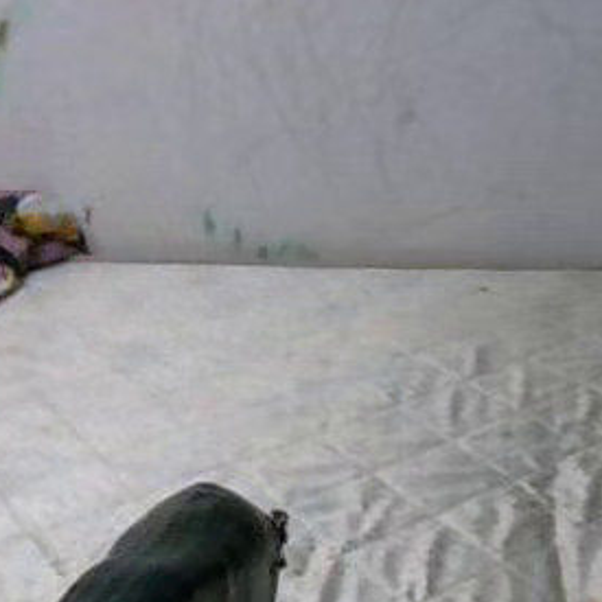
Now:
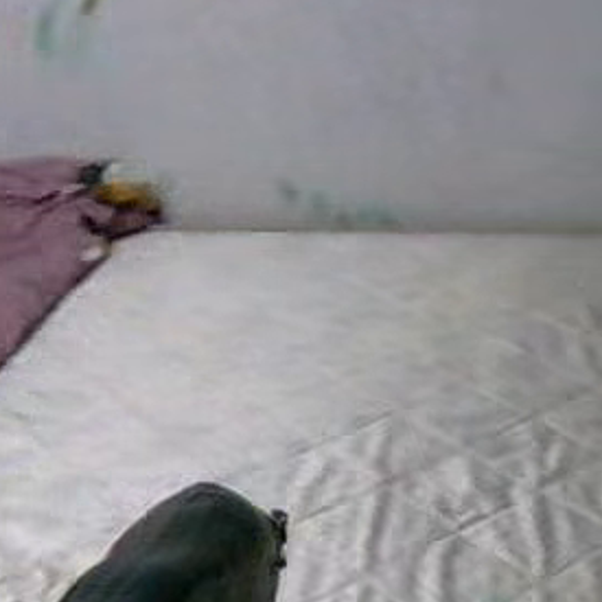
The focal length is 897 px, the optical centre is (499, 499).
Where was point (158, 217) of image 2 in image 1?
[82, 248]
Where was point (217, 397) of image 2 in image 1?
[60, 442]
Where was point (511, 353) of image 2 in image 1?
[375, 400]
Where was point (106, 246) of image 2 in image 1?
[16, 278]
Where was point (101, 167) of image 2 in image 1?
[18, 199]
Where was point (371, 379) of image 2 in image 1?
[221, 426]
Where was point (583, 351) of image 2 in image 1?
[452, 399]
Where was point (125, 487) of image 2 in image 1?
out of view
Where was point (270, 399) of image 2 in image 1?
[111, 445]
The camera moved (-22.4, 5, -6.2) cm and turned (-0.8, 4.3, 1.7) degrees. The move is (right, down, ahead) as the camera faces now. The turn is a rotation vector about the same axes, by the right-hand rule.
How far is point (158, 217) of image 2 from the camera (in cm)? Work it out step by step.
In image 1: (82, 248)
Lens distortion: small
With the camera's turn undone = (82, 248) rotated by (0.8, -4.3, -1.7) degrees = (-13, 238)
Disparity in x = -13 - 158 = -171 px
Pixels from centre = -13 - 499 = -512 px
Depth = (focal length × move right - pixels from centre × move ahead) / disparity = (897 × (-22.4) - (-512) × (-6.2)) / (-171) = (-20092.8 - 3174.4) / (-171) = -23267.2 / (-171) = 136.1 cm
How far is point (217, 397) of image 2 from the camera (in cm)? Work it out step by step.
In image 1: (60, 442)
Lens distortion: small
With the camera's turn undone = (60, 442) rotated by (0.8, -4.3, -1.7) degrees = (-29, 441)
Disparity in x = -29 - 217 = -246 px
Pixels from centre = -29 - 499 = -528 px
Depth = (focal length × move right - pixels from centre × move ahead) / disparity = (897 × (-22.4) - (-528) × (-6.2)) / (-246) = (-20092.8 - 3273.6) / (-246) = -23366.4 / (-246) = 95.0 cm
